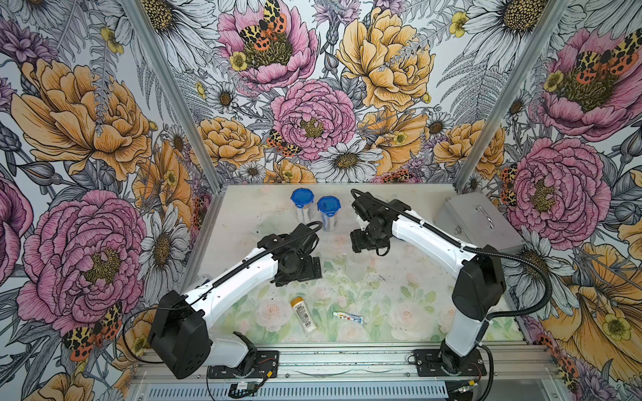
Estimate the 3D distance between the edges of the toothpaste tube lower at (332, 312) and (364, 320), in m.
0.10
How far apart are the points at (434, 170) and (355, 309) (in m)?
0.76
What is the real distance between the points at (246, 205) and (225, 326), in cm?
51.8
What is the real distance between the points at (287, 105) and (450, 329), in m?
0.89
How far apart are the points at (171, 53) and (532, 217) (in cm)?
130.2
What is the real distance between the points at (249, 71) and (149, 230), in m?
0.62
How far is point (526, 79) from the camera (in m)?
0.85
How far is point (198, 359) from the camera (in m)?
0.44
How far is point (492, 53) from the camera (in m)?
0.84
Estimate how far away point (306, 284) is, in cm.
91.5
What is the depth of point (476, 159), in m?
1.13
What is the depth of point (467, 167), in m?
1.17
